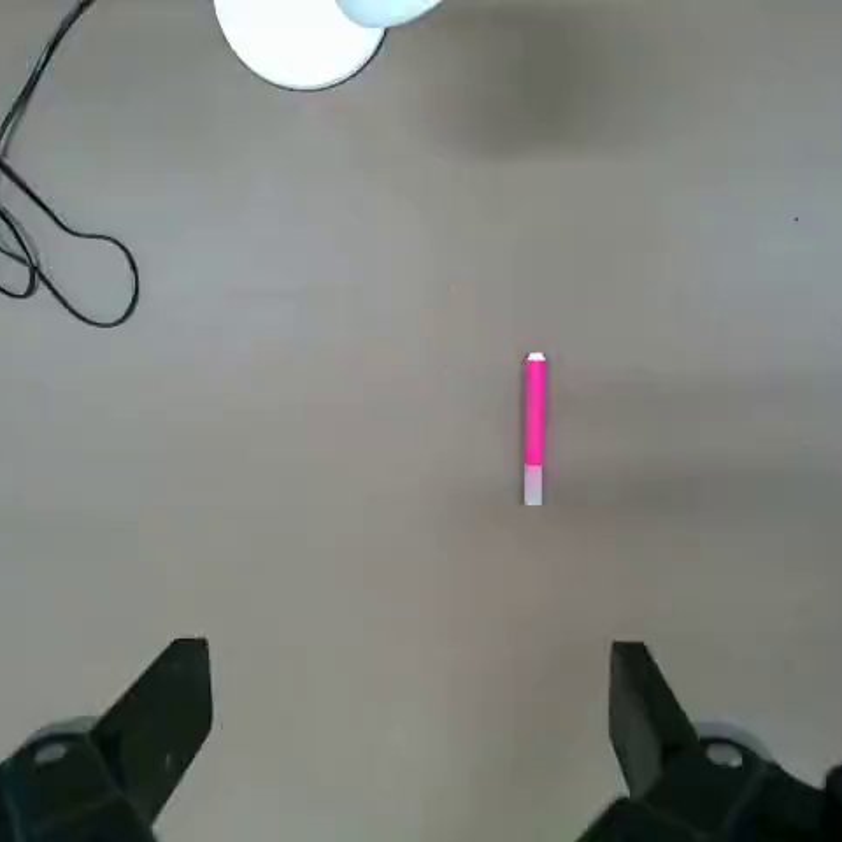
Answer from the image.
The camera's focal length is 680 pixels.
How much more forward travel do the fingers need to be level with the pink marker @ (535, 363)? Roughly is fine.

About 0.43 m.

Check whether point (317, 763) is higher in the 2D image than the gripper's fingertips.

No.

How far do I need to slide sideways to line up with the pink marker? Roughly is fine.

Right 0.07 m.

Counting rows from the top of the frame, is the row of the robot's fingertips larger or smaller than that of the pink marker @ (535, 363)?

Larger.

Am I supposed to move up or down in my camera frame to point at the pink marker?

Up.

